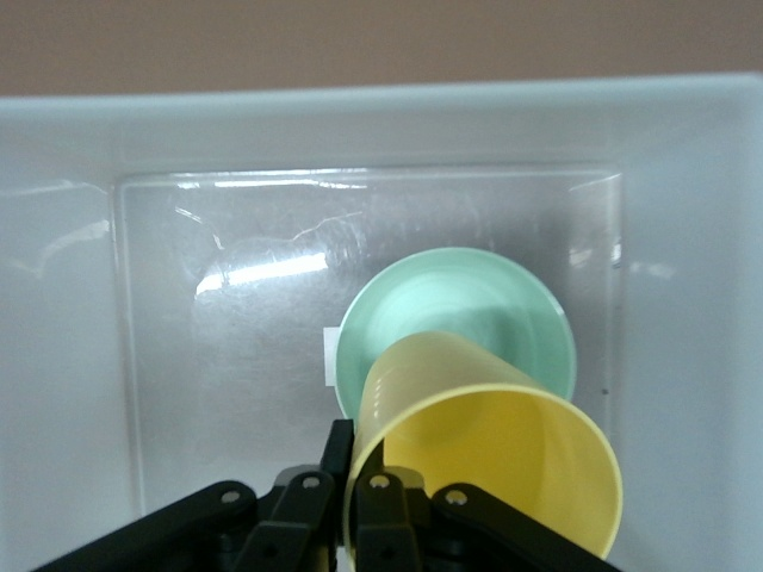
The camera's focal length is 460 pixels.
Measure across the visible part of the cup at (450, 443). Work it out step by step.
Physical size ~ 7.5 cm
Opposite edges: (355, 443), (608, 444)
Apparent size = sqrt((608 - 355)**2 + (444 - 443)**2) = 253 px
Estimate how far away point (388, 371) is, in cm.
16.9
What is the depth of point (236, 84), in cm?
26.6
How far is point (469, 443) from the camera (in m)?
0.20
